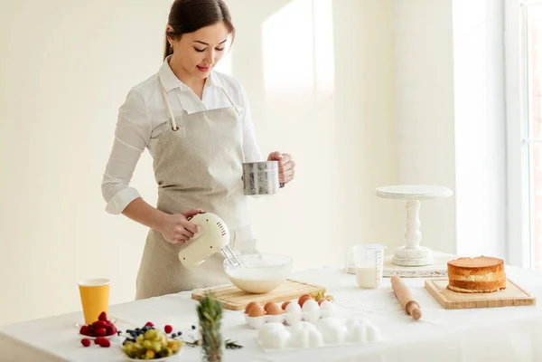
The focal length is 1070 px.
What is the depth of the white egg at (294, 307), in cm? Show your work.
Edge pixels: (284, 309), (301, 309)
Real size ≈ 4.9 cm
Size in pixels = 301 - 284 = 17 px
Depth = focal length × real size / size in pixels = 1070 × 4.9 / 17 = 308.4 cm
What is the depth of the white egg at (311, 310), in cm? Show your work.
Edge pixels: (311, 299), (311, 322)
Real size ≈ 6.5 cm
Size in pixels = 322 - 299 = 23 px
Depth = focal length × real size / size in pixels = 1070 × 6.5 / 23 = 302.4 cm
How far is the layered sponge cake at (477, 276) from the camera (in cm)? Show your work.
Edge pixels: (447, 275), (506, 275)
Real size ≈ 18.0 cm
Size in pixels = 506 - 447 = 59 px
Depth = focal length × real size / size in pixels = 1070 × 18.0 / 59 = 326.4 cm
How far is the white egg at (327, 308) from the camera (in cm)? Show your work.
Edge pixels: (326, 300), (326, 317)
Real size ≈ 4.8 cm
Size in pixels = 317 - 300 = 17 px
Depth = focal length × real size / size in pixels = 1070 × 4.8 / 17 = 302.1 cm
